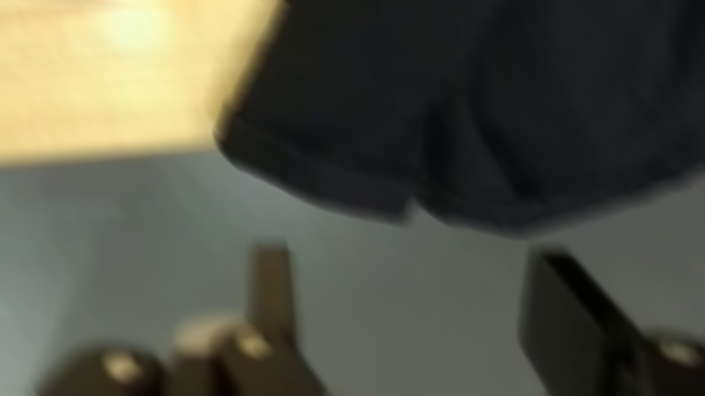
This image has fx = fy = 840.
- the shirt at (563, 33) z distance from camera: 14.3 in
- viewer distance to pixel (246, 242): 59.2 in
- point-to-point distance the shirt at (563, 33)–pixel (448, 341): 49.3 in
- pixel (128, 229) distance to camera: 57.5 in
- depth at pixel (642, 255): 63.1 in
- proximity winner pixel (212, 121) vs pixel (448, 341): Pixel (212, 121)
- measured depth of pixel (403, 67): 12.5 in
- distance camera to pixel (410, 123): 12.8 in
